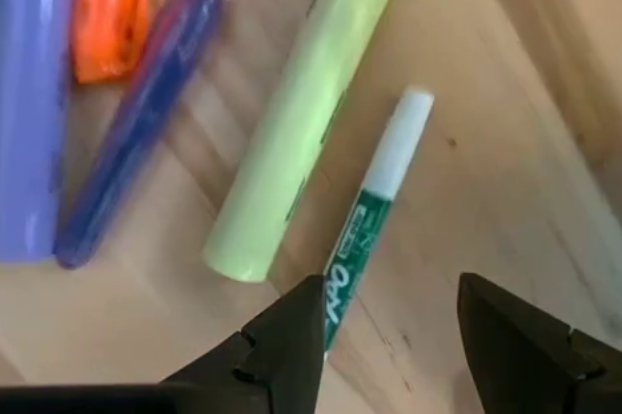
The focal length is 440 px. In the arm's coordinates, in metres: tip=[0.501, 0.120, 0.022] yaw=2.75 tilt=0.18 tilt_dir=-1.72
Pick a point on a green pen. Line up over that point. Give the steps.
Green pen: at (368, 237)
Where the gripper would land: (386, 267)
Gap right in the picture: about -0.006 m
Gap up in the picture: about 0.011 m
Picture right, in the arm's axes = (cos(yaw), sin(yaw)) = (cos(2.75), sin(2.75)) = (-0.924, 0.382)
Picture up, in the arm's axes = (-sin(yaw), cos(yaw)) = (-0.382, -0.924)
Move = gap right * picture right + gap up * picture up = -0.006 * (-0.924, 0.382) + 0.011 * (-0.382, -0.924) = (0.001, -0.012) m
Goal = tip + move = (0.501, 0.120) + (0.001, -0.012) = (0.502, 0.108) m
Distance to move = sqrt(0.001^2 + (-0.012)^2) = 0.012 m
Lined up already (within 0.02 m)? 0.012 < 0.02, so yes
